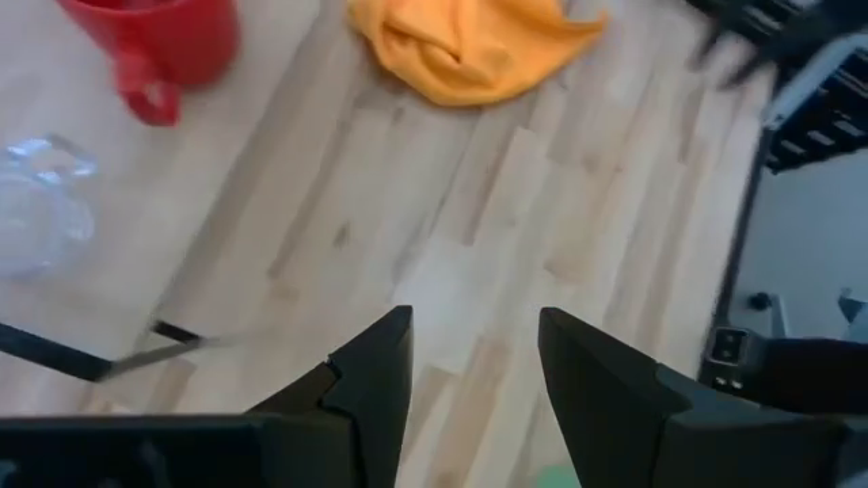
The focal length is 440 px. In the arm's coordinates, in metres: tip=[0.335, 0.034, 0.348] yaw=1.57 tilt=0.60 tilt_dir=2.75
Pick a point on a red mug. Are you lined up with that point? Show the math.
Red mug: pixel (167, 39)
Where the gripper would land, going straight down: (362, 335)
Gap right in the image ≈ -0.120 m
Gap up in the image ≈ 0.143 m
Image right, in the arm's axes = (cos(yaw), sin(yaw)) = (cos(1.57), sin(1.57)) = (0.001, 1.000)
Image up, in the arm's axes = (-sin(yaw), cos(yaw)) = (-1.000, 0.001)
Move = gap right · image right + gap up · image up = -0.120 · (0.001, 1.000) + 0.143 · (-1.000, 0.001) = (-0.143, -0.120) m
New position = tip + move = (0.335, 0.034) + (-0.143, -0.120) = (0.192, -0.086) m
Distance to move = √((-0.143)² + (-0.120)²) = 0.187 m
Lined up (within 0.02 m)? 0.187 ≥ 0.02, so no
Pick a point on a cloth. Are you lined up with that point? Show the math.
Cloth: pixel (471, 49)
Where the gripper would land, going straight down: (362, 335)
Gap right in the image ≈ 0.098 m
Gap up in the image ≈ 0.292 m
Image right, in the arm's axes = (cos(yaw), sin(yaw)) = (cos(1.57), sin(1.57)) = (0.001, 1.000)
Image up, in the arm's axes = (-sin(yaw), cos(yaw)) = (-1.000, 0.001)
Move = gap right · image right + gap up · image up = 0.098 · (0.001, 1.000) + 0.292 · (-1.000, 0.001) = (-0.292, 0.098) m
New position = tip + move = (0.335, 0.034) + (-0.292, 0.098) = (0.043, 0.132) m
Distance to move = √((-0.292)² + 0.098²) = 0.308 m
Lined up (within 0.02 m)? 0.308 ≥ 0.02, so no
